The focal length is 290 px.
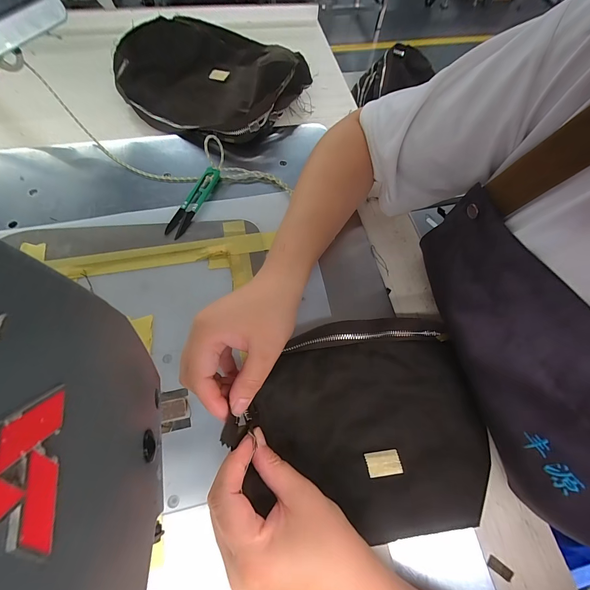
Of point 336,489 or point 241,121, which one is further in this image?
point 241,121

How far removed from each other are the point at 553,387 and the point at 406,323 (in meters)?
0.124

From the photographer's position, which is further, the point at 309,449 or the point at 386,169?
the point at 386,169

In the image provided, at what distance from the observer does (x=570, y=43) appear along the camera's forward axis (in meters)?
0.179

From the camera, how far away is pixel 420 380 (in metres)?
0.283

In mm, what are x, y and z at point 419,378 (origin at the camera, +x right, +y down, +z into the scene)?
(120, 81, 283)

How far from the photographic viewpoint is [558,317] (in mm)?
205

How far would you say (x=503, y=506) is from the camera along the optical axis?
0.837ft

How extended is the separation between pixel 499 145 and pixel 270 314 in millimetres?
221

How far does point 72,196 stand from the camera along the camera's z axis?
350mm

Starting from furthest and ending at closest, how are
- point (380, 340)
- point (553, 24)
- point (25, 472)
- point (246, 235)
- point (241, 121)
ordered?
point (241, 121), point (246, 235), point (380, 340), point (553, 24), point (25, 472)

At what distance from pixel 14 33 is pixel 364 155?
0.416m

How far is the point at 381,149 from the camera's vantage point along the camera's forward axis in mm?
296

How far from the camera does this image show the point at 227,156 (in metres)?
0.414

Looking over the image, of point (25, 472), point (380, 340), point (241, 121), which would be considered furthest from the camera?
point (241, 121)

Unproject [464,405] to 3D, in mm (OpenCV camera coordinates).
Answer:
(159, 104, 275)

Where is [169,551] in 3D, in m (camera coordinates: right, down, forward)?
(-0.097, 0.198, 0.227)

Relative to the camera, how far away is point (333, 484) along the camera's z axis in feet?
0.792

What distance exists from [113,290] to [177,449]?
6.72 inches

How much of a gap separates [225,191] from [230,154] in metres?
0.078

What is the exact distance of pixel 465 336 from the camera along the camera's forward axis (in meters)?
0.248

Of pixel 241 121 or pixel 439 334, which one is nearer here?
pixel 439 334

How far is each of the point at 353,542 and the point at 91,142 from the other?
0.501 meters
